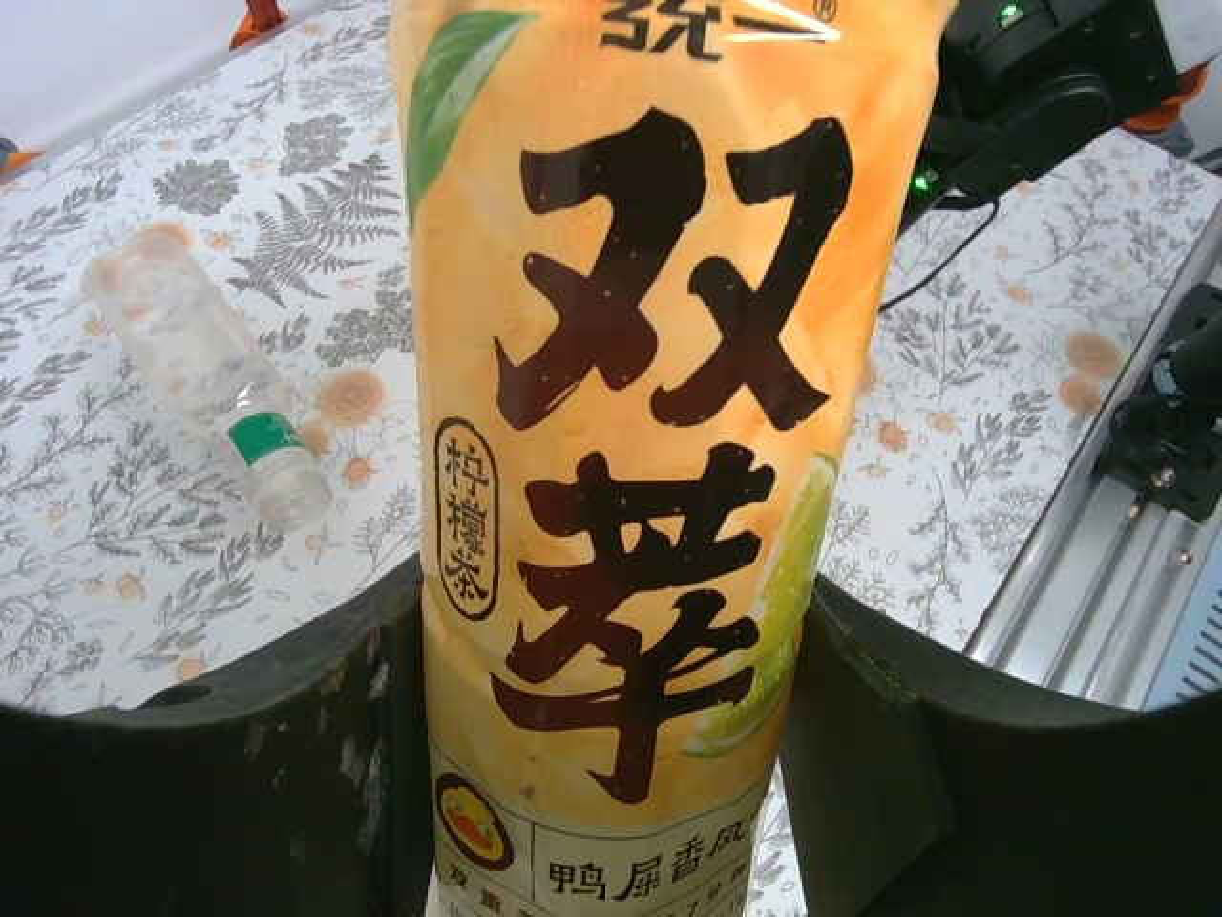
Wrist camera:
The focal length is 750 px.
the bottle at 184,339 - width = 6 centimeters
